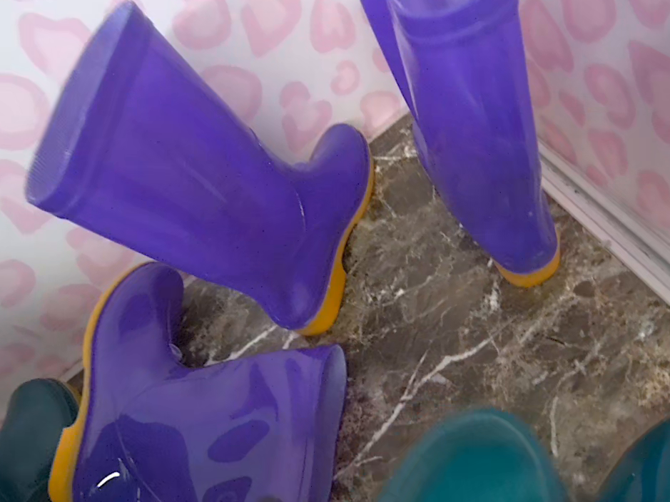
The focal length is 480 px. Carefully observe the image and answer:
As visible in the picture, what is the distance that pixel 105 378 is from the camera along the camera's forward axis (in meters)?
0.509

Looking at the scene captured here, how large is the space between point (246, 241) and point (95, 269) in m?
0.312

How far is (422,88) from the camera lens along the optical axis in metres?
0.255

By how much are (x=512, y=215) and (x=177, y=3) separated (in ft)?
1.212

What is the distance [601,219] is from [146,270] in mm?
484

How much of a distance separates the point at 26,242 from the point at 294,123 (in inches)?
12.26

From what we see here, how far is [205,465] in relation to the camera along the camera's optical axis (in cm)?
44.1

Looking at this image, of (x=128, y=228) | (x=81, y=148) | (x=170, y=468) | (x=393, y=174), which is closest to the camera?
(x=81, y=148)

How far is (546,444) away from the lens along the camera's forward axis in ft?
1.117

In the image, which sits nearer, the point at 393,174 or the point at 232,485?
the point at 232,485

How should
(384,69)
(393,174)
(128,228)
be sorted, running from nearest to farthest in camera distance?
1. (128,228)
2. (393,174)
3. (384,69)

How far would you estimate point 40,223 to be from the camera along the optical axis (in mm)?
574

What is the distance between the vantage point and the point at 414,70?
247 millimetres

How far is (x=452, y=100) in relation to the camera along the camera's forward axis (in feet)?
0.797

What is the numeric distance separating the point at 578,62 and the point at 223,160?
1.014ft

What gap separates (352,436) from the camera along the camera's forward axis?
0.427m

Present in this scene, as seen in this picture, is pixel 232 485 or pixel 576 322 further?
pixel 232 485

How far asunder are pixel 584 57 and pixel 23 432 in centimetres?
64.6

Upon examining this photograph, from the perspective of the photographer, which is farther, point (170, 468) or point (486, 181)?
point (170, 468)

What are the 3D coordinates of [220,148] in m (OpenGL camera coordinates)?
(-0.086, 0.076, -0.401)

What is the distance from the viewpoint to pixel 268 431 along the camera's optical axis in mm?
431

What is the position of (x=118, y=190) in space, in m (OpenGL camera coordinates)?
(-0.126, 0.034, -0.315)

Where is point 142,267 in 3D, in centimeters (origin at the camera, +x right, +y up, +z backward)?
(-20.4, -1.6, -57.2)
